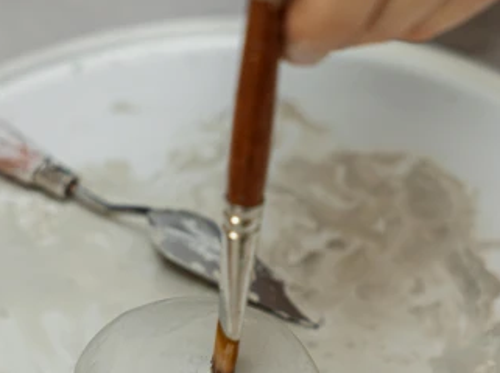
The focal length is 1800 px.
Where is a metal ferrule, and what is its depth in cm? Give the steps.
Location: (237, 264)
Edges: (229, 338), (243, 207)
Size in pixels = √((243 − 229)² + (338 − 207)²) = 132 px
Real size ≈ 3.1 cm
Depth = focal length × real size / size in pixels = 1800 × 3.1 / 132 = 42.3 cm
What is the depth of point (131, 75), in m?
0.57
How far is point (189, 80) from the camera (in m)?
0.57
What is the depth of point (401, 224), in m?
0.53
